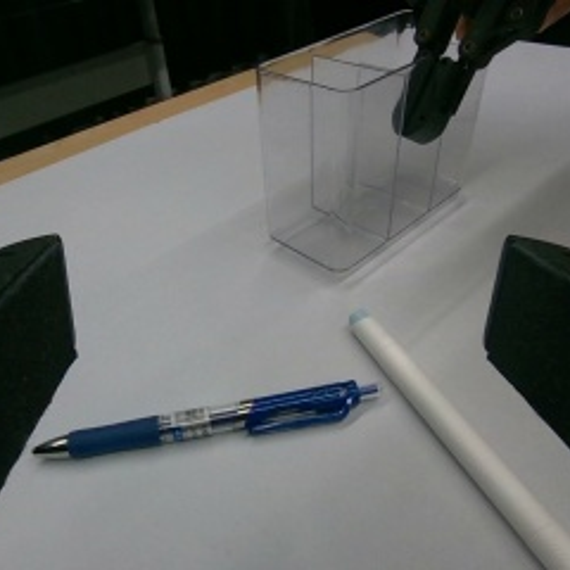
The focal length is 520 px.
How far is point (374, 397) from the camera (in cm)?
22.8
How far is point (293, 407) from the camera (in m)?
0.22
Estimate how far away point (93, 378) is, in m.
0.26
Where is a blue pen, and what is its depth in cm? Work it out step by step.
Position in the image: (312, 407)
Edges: (39, 455), (376, 395)
Size in the image = √((376 − 39)² + (455 − 395)²) = 342 px
Real size ≈ 14.8 cm
Depth = focal length × real size ÷ size in the image = 520 × 14.8 ÷ 342 = 22.5 cm
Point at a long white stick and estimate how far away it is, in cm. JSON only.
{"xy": [540, 530], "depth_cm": 16.9}
